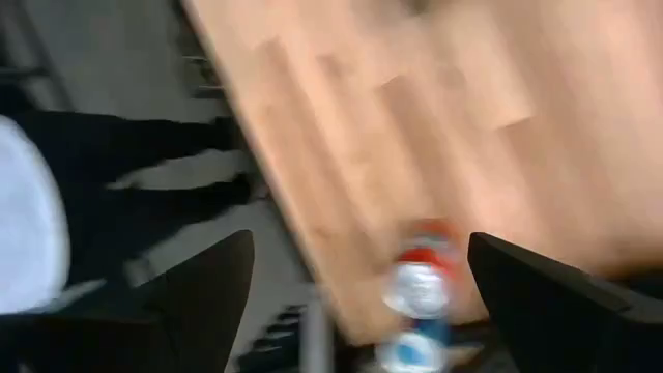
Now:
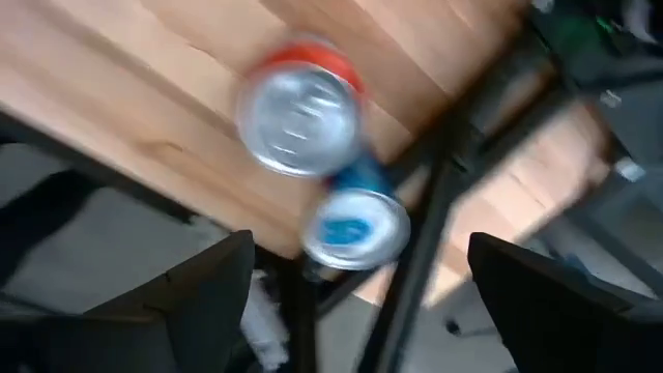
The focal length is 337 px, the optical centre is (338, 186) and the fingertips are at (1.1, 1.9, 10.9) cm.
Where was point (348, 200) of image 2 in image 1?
[421, 339]
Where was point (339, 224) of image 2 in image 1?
[409, 347]
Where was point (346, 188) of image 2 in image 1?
[423, 332]
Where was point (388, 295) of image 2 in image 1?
out of view
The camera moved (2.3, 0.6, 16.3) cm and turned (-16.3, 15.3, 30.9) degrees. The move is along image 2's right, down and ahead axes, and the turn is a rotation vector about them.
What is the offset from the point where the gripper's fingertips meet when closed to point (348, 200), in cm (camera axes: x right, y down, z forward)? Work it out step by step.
Same point in image 1: (421, 339)
Lens distortion: small, but there's too little parallax to triangulate reliably
Depth by eye ≈ 16.1 cm
Right of the camera = (x − centre x) × depth ÷ focal length = (348 − 338) × 16.1 ÷ 337 = 0.5 cm
Down from the camera = (y − centre y) × depth ÷ focal length = (200 − 186) × 16.1 ÷ 337 = 0.7 cm
From the fingertips = (right, down, depth) − fingertips = (0.5, 0.7, 16.1) − (1.1, 1.9, 10.9) = (-0.6, -1.2, 5.2) cm
Is that point where the fingertips would close? no
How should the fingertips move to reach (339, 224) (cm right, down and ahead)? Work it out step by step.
Same point in image 1: (409, 347)
Lens distortion: small, but there's too little parallax to triangulate reliably
Depth by eye ≈ 16.7 cm
Right of the camera = (x − centre x) × depth ÷ focal length = (339 − 338) × 16.7 ÷ 337 = 0.0 cm
Down from the camera = (y − centre y) × depth ÷ focal length = (224 − 186) × 16.7 ÷ 337 = 1.9 cm
From the fingertips = (right, down, depth) − fingertips = (0.0, 1.9, 16.7) − (1.1, 1.9, 10.9) = (-1.1, 0.0, 5.8) cm
Is that point where the fingertips would close? no
